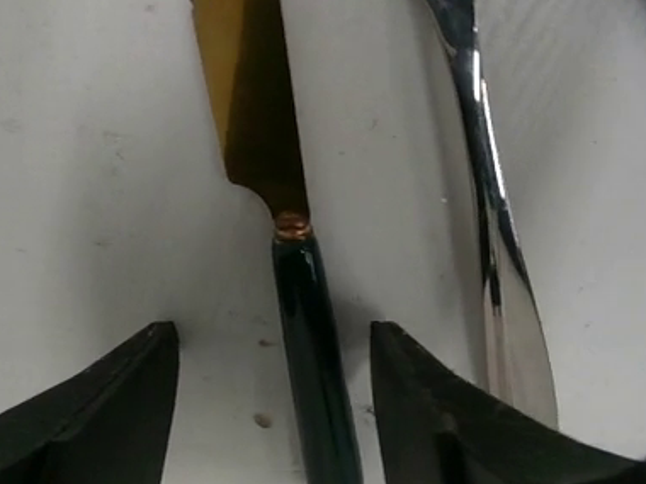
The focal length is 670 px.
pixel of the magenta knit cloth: no magenta knit cloth in this image
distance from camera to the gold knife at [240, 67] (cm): 12
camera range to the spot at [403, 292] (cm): 14
